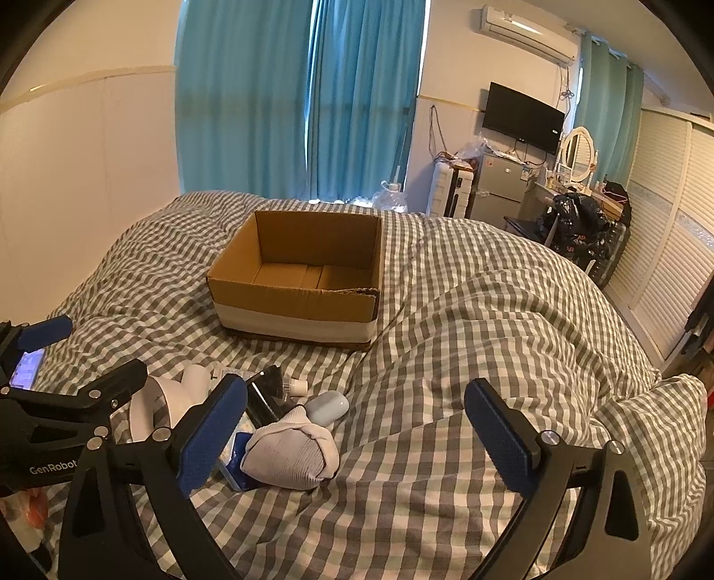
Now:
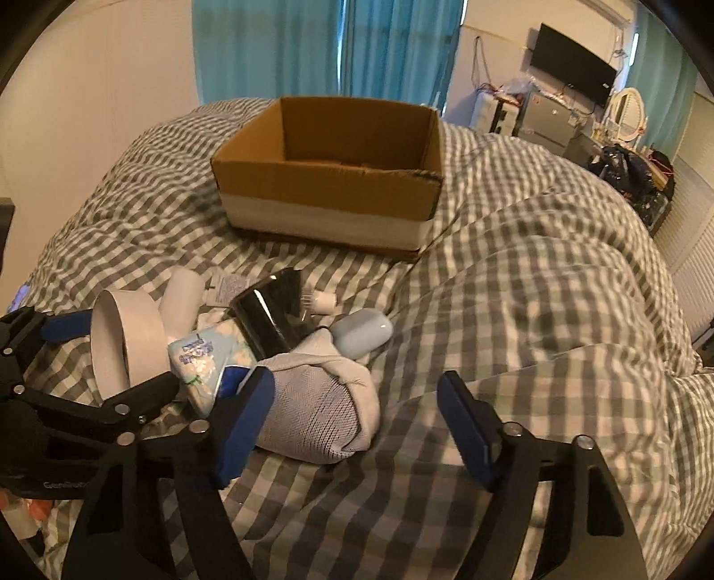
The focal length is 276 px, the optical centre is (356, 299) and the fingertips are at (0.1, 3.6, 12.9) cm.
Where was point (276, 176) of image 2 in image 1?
[257, 294]
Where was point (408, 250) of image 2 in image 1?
[361, 342]
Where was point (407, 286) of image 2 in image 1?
[361, 371]
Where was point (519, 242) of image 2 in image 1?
[445, 329]
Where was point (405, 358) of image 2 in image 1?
[356, 423]
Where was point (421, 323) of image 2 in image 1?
[368, 399]
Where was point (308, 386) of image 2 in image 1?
[292, 441]
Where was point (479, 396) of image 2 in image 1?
[398, 442]
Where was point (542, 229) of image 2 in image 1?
[466, 313]
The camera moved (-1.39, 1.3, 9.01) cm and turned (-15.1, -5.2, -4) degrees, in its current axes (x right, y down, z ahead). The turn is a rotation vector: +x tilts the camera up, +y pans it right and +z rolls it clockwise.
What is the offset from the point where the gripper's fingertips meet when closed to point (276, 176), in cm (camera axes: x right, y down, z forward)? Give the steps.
In image 1: (257, 294)
Lens distortion: too large to triangulate
Depth ≈ 21.7 cm
Right of the camera ≈ -7.0 cm
Down from the camera ≈ -10.8 cm
From the fingertips = (right, down, depth) - fingertips = (-7.0, -10.8, 21.7) - (0.1, 3.6, 12.9) = (-7.1, -14.4, 8.8) cm
Would closing now pinch that exact spot? no
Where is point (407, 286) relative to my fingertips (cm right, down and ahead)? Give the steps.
In image 1: (361, 371)
Lens distortion: small
Without the rotation = (361, 371) rotated by (15.1, 5.2, 4) degrees = (383, 298)
Parallax in x = 383 - 407 = -24 px
Pixels from centre = 383 - 356 = 27 px
Depth = (focal length × move right - pixels from centre × move ahead) / parallax = (276 × (-1.39) - 27 × 9.01) / (-24) = (-383.64 - 243.27) / (-24) = -626.91 / (-24) = 26.1 cm
Right of the camera = (x - centre x) × depth / focal length = (407 - 356) × 26.1 / 276 = 4.8 cm
Down from the camera = (y - centre y) × depth / focal length = (286 - 299) × 26.1 / 276 = -1.2 cm
From the fingertips = (right, down, depth) - fingertips = (4.8, -1.2, 26.1) - (0.1, 3.6, 12.9) = (4.7, -4.8, 13.2) cm
Would closing now pinch that exact spot? no
